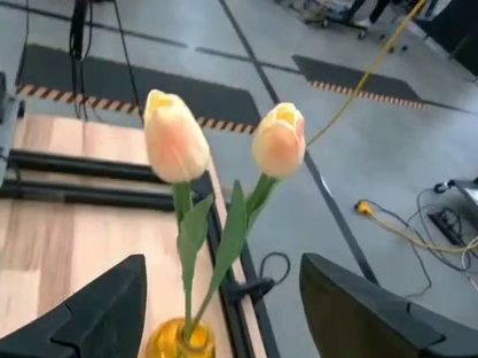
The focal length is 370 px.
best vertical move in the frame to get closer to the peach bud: up
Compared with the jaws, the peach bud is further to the left in the image.
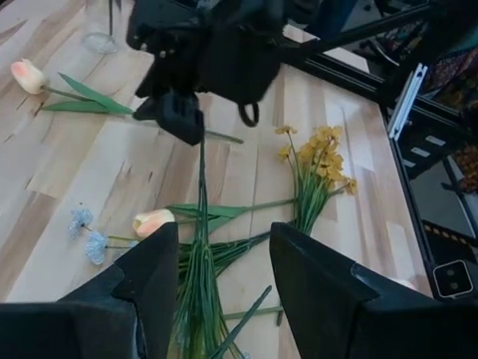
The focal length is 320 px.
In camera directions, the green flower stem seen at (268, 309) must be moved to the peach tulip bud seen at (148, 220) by 129mm left, 100mm up and 17mm back.
